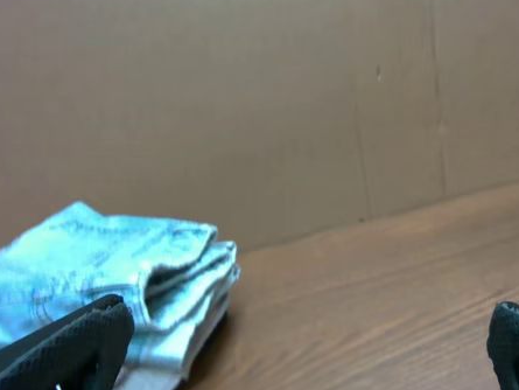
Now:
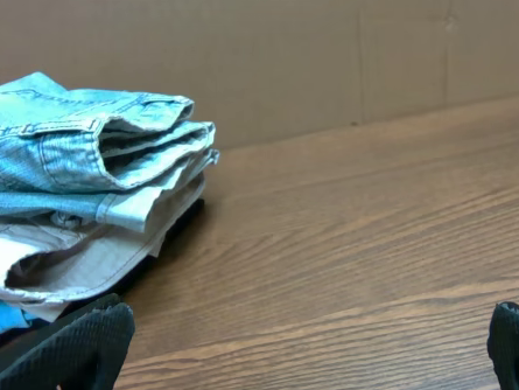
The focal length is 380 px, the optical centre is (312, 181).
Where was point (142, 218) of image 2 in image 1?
[180, 357]
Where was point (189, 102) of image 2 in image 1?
[213, 229]
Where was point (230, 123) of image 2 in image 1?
[246, 228]
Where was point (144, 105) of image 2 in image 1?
[173, 234]
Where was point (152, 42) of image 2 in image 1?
[176, 163]
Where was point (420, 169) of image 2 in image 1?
[427, 270]
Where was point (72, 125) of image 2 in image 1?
[122, 282]
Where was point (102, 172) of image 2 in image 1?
[145, 319]
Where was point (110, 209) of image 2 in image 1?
[151, 351]
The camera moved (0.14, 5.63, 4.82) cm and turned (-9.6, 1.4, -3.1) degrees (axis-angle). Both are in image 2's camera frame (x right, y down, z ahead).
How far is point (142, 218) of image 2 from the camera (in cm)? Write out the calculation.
Match in image 1: (180, 357)
Lens distortion: small
Corrected for the turn = (180, 357) rotated by (9.6, -1.4, 3.1) degrees = (170, 279)
Parallax in y = 279 - 218 = 61 px
Pixels from centre = 279 - 181 = 98 px
Depth = (focal length × move down - pixels from centre × move ahead) / parallax = (380 × 5.63 - 98 × 4.82) / 61 = (2139.4 - 472.36) / 61 = 1667.04 / 61 = 27.3 cm
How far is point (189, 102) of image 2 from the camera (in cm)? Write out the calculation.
Match in image 1: (213, 229)
Lens distortion: small
Corrected for the turn = (213, 229) rotated by (9.6, -1.4, 3.1) degrees = (203, 160)
Parallax in y = 160 - 102 = 58 px
Pixels from centre = 160 - 181 = -21 px
Depth = (focal length × move down - pixels from centre × move ahead) / parallax = (380 × 5.63 - (-21) × 4.82) / 58 = (2139.4 - (-101.22)) / 58 = 2240.62 / 58 = 38.6 cm
